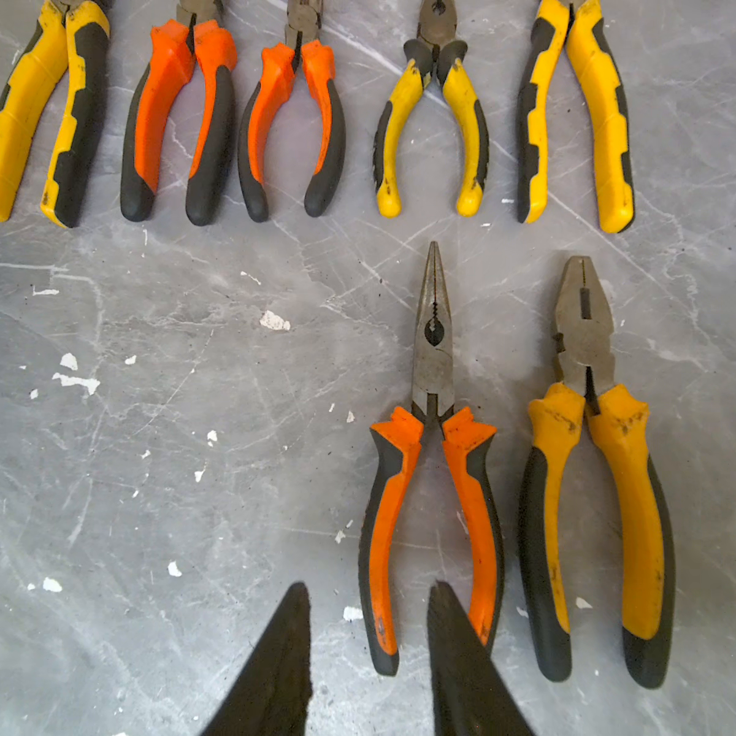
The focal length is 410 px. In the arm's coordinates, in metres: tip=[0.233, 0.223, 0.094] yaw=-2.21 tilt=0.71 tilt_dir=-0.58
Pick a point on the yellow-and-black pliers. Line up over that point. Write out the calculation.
Yellow-and-black pliers: pixel (72, 39)
Going straight down, the gripper lands at: (372, 553)
Gap right in the image ≈ -0.164 m
Gap up in the image ≈ 0.243 m
Image right, in the arm's axes = (cos(yaw), sin(yaw)) = (cos(-2.21), sin(-2.21)) = (-0.597, -0.803)
Image up, in the arm's axes = (-sin(yaw), cos(yaw)) = (0.803, -0.597)
Move = gap right × image right + gap up × image up = -0.164 × (-0.597, -0.803) + 0.243 × (0.803, -0.597) = (0.293, -0.013) m
Target = tip + move = (0.233, 0.223) + (0.293, -0.013) = (0.526, 0.210) m
Distance to move = √(0.293² + (-0.013)²) = 0.293 m
Lined up before the move (within 0.02 m)? 0.293 ≥ 0.02, so no
